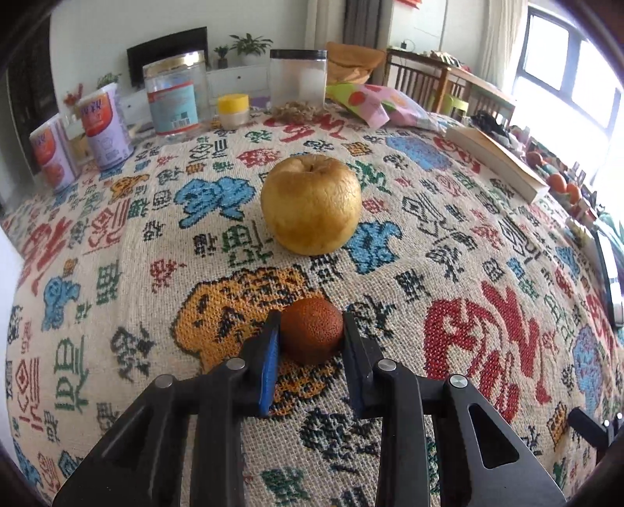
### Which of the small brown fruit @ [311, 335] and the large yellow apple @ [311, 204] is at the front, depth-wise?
the small brown fruit

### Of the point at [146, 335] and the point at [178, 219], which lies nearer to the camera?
the point at [146, 335]

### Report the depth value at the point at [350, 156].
25.3 centimeters

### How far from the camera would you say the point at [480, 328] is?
12.7 centimeters

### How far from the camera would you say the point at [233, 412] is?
5.7 centimeters

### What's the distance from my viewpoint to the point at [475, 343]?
12.0 centimeters

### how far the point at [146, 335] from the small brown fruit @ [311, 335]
9.9 centimeters

